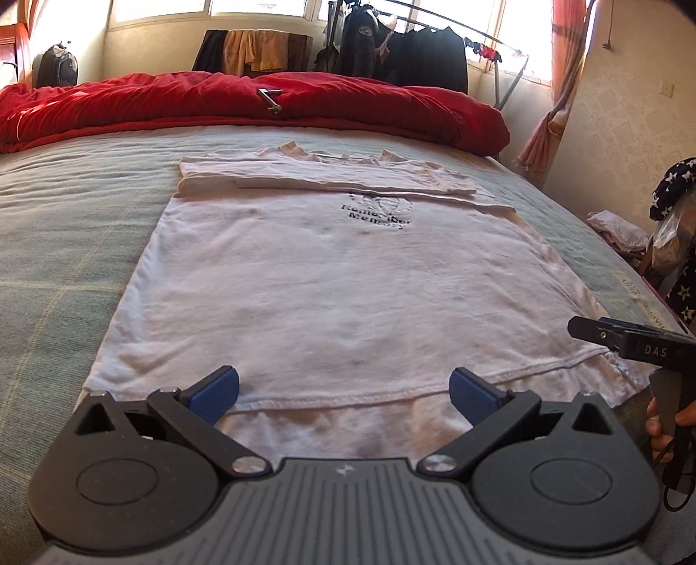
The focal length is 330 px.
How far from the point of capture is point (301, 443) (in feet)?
0.450

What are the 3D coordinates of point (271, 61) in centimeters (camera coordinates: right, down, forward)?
(-39.8, -127.0, 141.0)

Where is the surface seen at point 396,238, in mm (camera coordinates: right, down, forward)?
(51, -52, 306)

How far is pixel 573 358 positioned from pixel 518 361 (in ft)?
0.239

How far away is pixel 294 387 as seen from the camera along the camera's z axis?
16.0 cm

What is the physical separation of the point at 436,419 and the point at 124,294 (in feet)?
0.672

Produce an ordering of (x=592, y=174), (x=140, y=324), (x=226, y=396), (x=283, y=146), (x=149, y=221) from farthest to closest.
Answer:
(x=592, y=174)
(x=283, y=146)
(x=149, y=221)
(x=140, y=324)
(x=226, y=396)

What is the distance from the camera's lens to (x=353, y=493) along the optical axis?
52 mm

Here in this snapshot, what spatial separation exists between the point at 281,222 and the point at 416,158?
1.476 feet

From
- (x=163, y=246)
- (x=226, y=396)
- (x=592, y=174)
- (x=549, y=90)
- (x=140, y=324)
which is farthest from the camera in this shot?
(x=549, y=90)

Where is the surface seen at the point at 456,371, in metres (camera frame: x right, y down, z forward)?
(0.049, 0.034, 0.132)

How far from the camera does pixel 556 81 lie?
1381 millimetres

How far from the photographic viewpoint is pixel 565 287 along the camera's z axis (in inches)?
12.34

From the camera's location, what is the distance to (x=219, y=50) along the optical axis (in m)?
1.317

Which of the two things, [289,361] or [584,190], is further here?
[584,190]

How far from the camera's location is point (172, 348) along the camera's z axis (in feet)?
0.527

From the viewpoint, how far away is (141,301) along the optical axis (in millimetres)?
182

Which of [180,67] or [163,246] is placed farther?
[180,67]

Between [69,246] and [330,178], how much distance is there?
1.042 ft

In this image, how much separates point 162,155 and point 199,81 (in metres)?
0.527

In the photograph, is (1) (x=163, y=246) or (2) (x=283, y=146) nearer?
(1) (x=163, y=246)

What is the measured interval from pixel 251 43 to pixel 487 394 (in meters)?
1.943

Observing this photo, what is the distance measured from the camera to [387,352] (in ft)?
0.627
